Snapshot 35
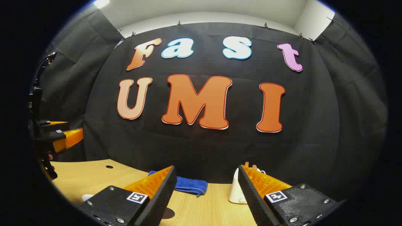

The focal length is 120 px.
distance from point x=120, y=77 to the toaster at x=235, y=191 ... 1007 millimeters
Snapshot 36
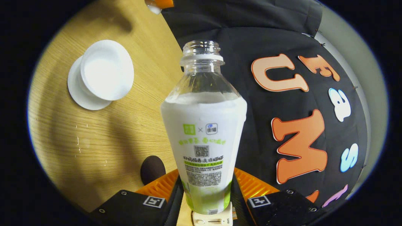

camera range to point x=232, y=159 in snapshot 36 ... 85 millimeters
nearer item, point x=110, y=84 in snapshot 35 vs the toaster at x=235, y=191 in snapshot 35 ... the toaster at x=235, y=191 in snapshot 35
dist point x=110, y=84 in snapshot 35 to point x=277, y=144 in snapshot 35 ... 1154 millimeters
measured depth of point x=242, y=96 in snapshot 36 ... 517 millimeters
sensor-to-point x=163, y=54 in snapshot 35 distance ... 685 millimeters
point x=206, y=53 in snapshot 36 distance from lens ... 75 millimeters
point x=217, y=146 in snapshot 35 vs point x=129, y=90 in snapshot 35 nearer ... point x=217, y=146 in snapshot 35
